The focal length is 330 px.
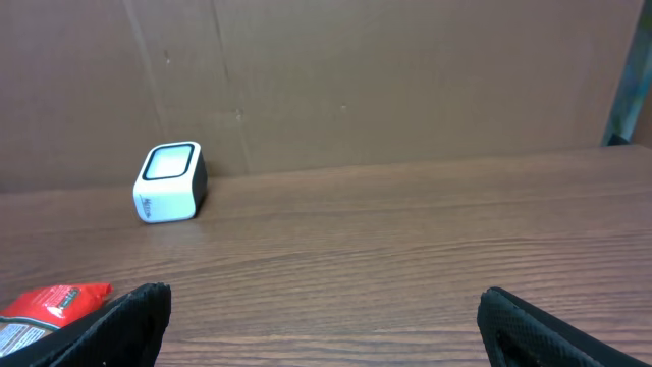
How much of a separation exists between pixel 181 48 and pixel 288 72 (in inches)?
7.23

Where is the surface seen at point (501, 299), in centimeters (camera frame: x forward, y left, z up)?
(8.3, -4.5, -3.0)

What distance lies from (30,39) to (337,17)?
51.8cm

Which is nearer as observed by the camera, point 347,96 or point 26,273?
point 26,273

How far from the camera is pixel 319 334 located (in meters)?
0.299

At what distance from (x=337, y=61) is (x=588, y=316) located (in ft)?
1.548

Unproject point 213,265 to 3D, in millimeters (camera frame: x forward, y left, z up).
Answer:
(405, 135, -102)

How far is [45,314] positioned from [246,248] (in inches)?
8.13

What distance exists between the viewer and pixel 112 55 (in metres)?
0.561

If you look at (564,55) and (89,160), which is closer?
(564,55)

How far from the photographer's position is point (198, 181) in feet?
1.770

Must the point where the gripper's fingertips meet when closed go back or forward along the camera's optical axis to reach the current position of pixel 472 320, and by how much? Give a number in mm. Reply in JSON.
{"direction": "forward", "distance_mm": 203}

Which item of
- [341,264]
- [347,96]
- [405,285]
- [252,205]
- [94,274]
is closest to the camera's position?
[405,285]

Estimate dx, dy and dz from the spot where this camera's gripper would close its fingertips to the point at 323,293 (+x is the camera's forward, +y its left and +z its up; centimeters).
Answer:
(25.1, -0.1, -8.1)

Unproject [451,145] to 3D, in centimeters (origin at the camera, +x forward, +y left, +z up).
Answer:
(62.6, -24.4, 7.0)

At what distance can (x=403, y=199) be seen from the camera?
0.508 meters

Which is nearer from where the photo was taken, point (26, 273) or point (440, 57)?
point (26, 273)

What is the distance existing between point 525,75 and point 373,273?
0.457 m

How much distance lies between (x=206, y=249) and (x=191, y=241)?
0.037 metres

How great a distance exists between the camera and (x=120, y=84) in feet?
1.913

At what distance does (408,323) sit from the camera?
0.985 feet

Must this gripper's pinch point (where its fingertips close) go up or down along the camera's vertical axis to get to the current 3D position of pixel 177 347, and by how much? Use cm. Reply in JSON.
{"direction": "down", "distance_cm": 11.7}

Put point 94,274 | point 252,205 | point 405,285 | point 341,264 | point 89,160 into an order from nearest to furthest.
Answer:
point 405,285 < point 341,264 < point 94,274 < point 252,205 < point 89,160

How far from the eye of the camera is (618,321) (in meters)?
0.283

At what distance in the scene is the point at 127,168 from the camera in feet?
2.162

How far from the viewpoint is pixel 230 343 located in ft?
0.985

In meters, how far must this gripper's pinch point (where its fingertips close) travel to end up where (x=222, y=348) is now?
0.248
